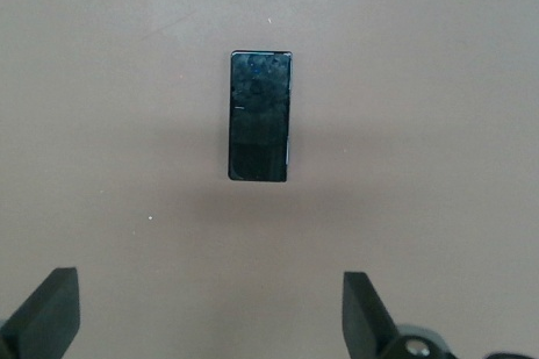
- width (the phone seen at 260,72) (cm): 6.9
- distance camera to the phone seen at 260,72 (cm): 53.0
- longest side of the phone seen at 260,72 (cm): 15.5
